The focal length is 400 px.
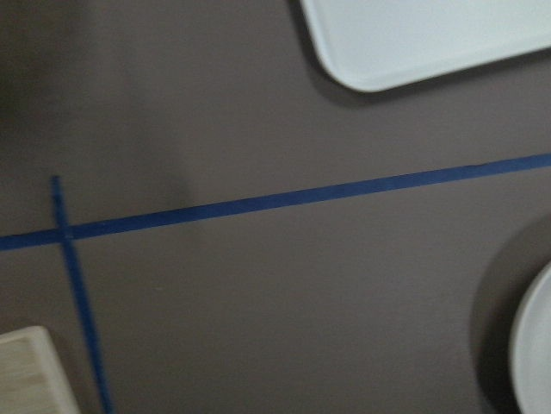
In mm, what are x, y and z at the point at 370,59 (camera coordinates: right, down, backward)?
(66, -104, -279)

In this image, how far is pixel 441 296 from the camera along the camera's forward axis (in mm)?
293

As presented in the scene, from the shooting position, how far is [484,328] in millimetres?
296

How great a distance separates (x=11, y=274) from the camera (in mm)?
263

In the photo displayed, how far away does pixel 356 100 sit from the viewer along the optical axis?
0.919 ft

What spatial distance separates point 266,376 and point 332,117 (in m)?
0.188

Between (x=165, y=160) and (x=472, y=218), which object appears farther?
(x=472, y=218)

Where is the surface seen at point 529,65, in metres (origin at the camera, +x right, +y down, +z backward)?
(0.185, -0.105, -0.291)

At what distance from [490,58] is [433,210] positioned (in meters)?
0.117

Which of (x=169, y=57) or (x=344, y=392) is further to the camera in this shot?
(x=344, y=392)

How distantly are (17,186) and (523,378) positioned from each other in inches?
14.97

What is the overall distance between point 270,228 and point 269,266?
0.026 metres

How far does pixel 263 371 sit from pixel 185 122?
0.182 meters

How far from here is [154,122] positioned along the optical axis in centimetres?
26.8

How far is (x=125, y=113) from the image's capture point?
0.266 metres

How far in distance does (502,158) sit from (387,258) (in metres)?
0.112

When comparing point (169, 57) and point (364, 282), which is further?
point (364, 282)

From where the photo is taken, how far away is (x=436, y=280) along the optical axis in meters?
0.293

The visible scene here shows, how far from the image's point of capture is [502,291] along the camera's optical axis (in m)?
0.296

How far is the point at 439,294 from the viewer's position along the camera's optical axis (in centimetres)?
29.3

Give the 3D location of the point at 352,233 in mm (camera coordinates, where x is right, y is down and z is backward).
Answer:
(55, 17, -286)
